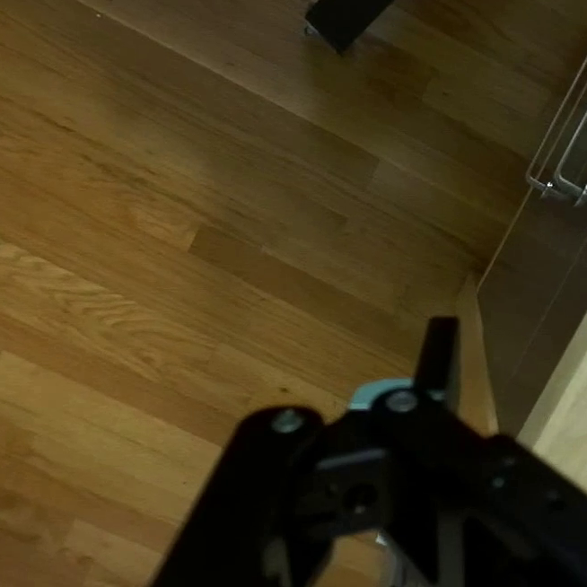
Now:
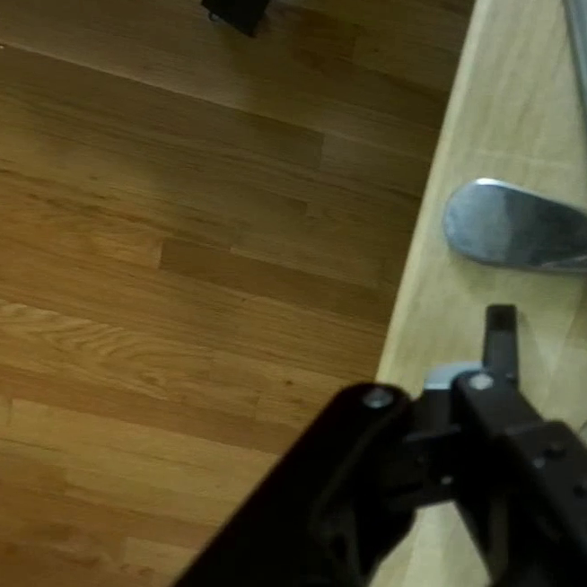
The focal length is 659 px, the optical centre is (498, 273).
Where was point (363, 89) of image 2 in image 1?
[425, 125]
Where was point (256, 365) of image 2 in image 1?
[256, 366]
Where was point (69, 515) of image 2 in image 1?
[22, 484]
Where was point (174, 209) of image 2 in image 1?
[218, 198]
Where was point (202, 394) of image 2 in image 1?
[195, 384]
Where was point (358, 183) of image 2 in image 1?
[400, 210]
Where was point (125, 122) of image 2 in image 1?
[195, 108]
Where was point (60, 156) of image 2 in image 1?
[123, 126]
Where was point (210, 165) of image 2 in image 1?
[264, 164]
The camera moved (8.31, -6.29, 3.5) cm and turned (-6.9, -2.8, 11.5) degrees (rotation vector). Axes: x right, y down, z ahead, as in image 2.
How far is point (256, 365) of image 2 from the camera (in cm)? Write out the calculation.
In image 1: (256, 366)
Lens distortion: small
Corrected for the turn = (256, 366) rotated by (6.9, 2.8, -11.5) degrees = (310, 327)
Shift in x = 310 - 256 = 54 px
Pixels from centre = 310 - 498 = -188 px
Depth = (focal length * move right - pixels from centre * move ahead) / shift = (659 * 8.31 - (-188) * 3.5) / 54 = (5476.29 - (-658)) / 54 = 6134.29 / 54 = 113.6 cm
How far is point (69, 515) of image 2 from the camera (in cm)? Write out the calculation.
In image 1: (22, 484)
Lens distortion: small
Corrected for the turn = (22, 484) rotated by (6.9, 2.8, -11.5) degrees = (125, 475)
Shift in x = 125 - 69 = 56 px
Pixels from centre = 125 - 498 = -373 px
Depth = (focal length * move right - pixels from centre * move ahead) / shift = (659 * 8.31 - (-373) * 3.5) / 56 = (5476.29 - (-1305.5)) / 56 = 6781.79 / 56 = 121.1 cm
